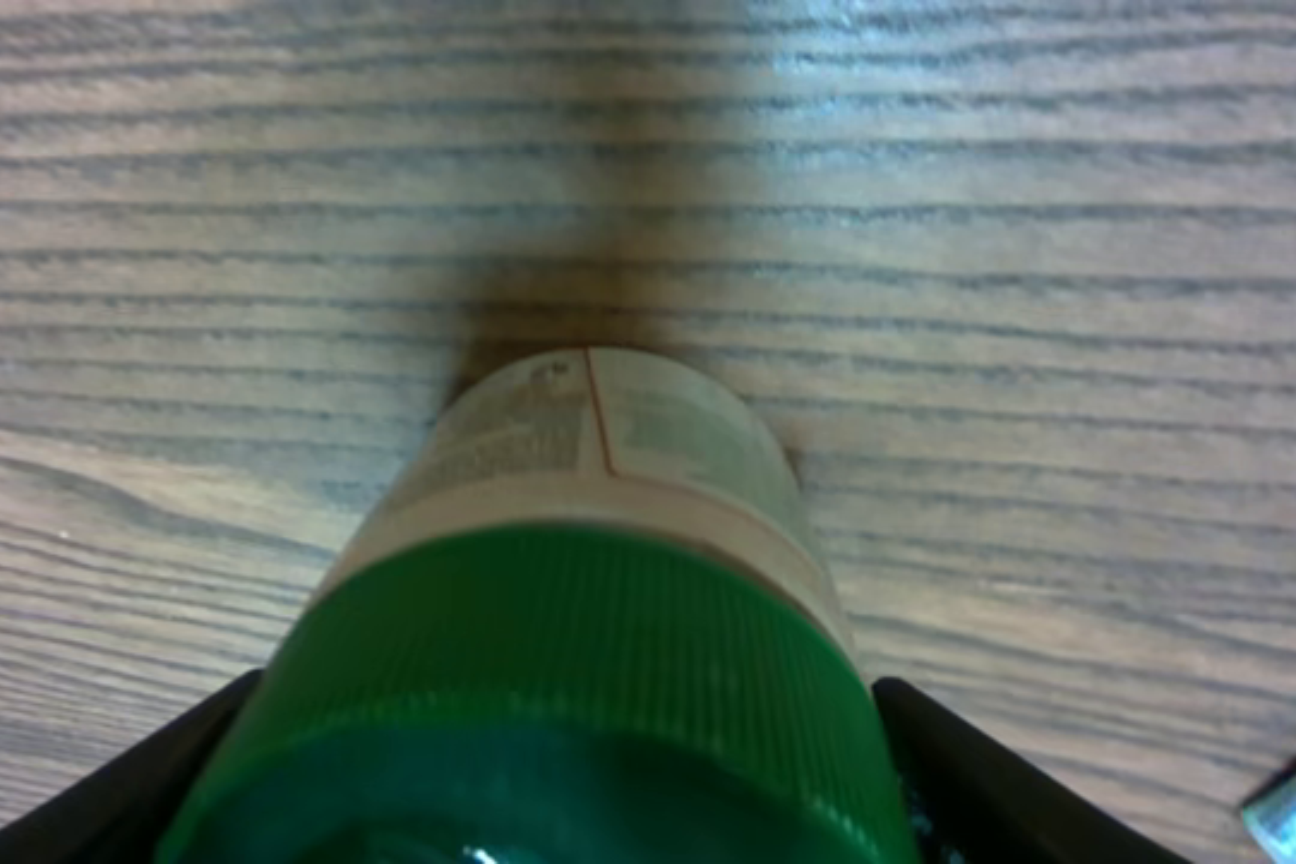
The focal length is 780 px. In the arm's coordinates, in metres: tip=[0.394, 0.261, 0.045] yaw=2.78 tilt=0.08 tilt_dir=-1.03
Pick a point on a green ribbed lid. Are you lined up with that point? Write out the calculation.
Green ribbed lid: at (534, 639)
Spot straight below the gripper: (601, 521)
Gap right in the picture ≈ -0.001 m
Gap up in the picture ≈ 0.029 m, ignoring height (the point only appears below the landing spot because of the viewpoint)
Picture right, in the arm's axes = (cos(yaw), sin(yaw)) = (cos(2.78), sin(2.78)) = (-0.935, 0.354)
Picture up, in the arm's axes = (-sin(yaw), cos(yaw)) = (-0.354, -0.935)
Move = gap right × picture right + gap up × picture up = -0.001 × (-0.935, 0.354) + 0.029 × (-0.354, -0.935) = (-0.009, -0.027) m
New position = tip + move = (0.394, 0.261) + (-0.009, -0.027) = (0.385, 0.234) m
Length of the move = √((-0.009)² + (-0.027)²) = 0.028 m
Lined up (within 0.02 m)? 0.028 ≥ 0.02, so no
